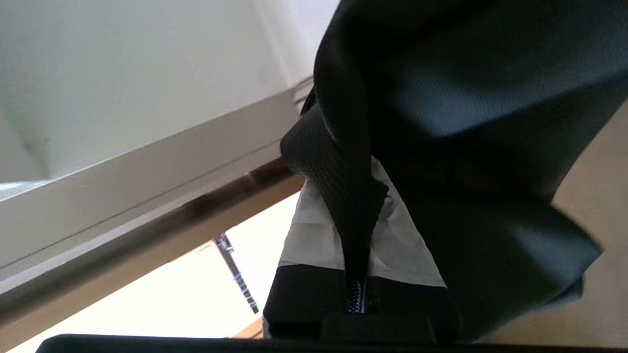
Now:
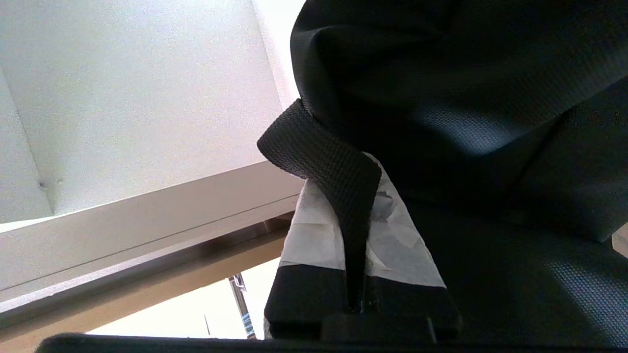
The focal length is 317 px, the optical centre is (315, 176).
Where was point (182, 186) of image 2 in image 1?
[177, 137]
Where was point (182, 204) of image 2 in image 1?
[180, 155]
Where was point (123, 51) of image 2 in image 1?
out of view
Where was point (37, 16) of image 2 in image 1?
out of view
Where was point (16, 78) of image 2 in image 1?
out of view
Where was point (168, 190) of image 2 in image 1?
[164, 142]
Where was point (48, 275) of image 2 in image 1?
[54, 244]
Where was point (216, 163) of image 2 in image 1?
[209, 109]
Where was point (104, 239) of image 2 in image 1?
[106, 201]
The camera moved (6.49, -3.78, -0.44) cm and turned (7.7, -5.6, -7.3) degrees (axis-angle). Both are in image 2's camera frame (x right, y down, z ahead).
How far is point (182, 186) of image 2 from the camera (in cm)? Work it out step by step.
Match in image 1: (177, 137)
Lens distortion: small
Without the rotation = (177, 137) rotated by (-7.7, 5.6, 7.3) degrees = (217, 166)
Shift in x = 217 - 182 = 35 px
Pixels from centre = 217 - 315 = -98 px
Depth = (focal length · move right - pixels from centre · move ahead) / shift = (317 · 6.49 - (-98) · (-0.44)) / 35 = (2057.33 - 43.12) / 35 = 2014.21 / 35 = 57.5 cm
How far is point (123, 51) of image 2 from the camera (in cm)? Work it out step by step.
Match in image 1: out of view, so can't triangulate
Estimated depth ≈ 53.6 cm
